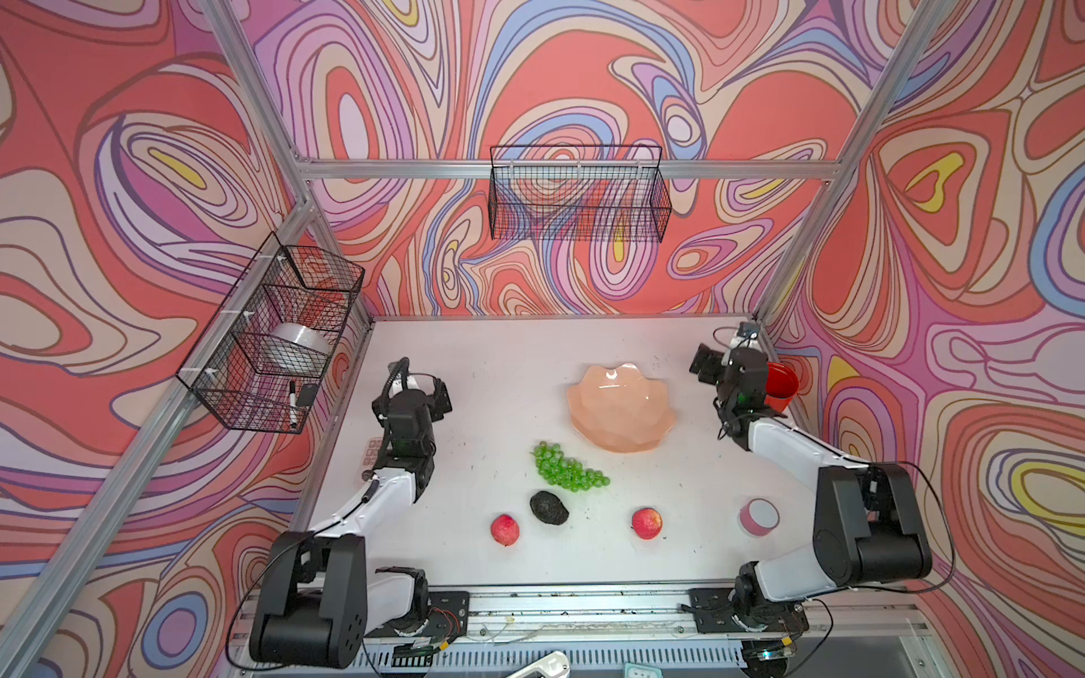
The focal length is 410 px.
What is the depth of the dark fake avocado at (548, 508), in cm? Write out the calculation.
Physical size ≈ 8.1 cm
Edges: (534, 493), (563, 522)
Apparent size = √((563 - 534)² + (522 - 493)²) = 41 px
Distance from the camera = focal length · physical size / apparent size = 410 · 8.1 / 41 = 81.0 cm
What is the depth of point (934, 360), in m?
0.716
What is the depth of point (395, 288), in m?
1.198
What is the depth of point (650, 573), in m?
0.805
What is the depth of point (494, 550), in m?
0.813
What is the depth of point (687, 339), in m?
1.202
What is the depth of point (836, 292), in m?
0.914
